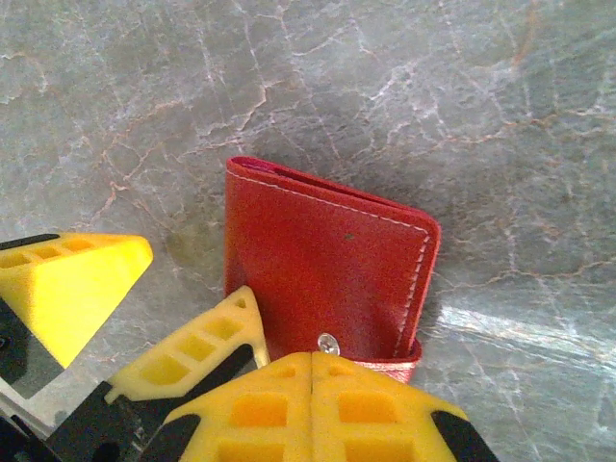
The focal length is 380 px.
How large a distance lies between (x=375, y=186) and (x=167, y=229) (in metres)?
0.106

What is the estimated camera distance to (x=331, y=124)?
0.397 ft

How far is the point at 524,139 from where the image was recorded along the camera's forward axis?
0.314 feet

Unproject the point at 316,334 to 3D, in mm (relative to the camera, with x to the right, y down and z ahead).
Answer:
(1, 36, 128)

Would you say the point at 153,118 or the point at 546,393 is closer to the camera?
the point at 546,393

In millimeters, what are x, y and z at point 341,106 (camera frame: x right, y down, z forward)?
(9, -38, 118)

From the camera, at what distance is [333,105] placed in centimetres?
11.9

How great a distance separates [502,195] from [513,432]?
3.06 inches

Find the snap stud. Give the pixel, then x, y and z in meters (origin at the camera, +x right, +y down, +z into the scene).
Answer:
(327, 342), at (0.005, 0.038, 0.126)

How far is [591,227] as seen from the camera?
9.4 centimetres

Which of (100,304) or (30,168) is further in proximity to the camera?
(30,168)

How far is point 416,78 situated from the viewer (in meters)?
0.104

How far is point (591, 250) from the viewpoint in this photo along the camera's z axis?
95 mm

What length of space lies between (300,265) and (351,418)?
2.27 inches

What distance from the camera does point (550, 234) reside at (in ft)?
0.324

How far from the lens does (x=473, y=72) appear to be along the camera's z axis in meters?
0.097

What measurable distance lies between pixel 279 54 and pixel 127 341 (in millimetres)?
192

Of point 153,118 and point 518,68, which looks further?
point 153,118
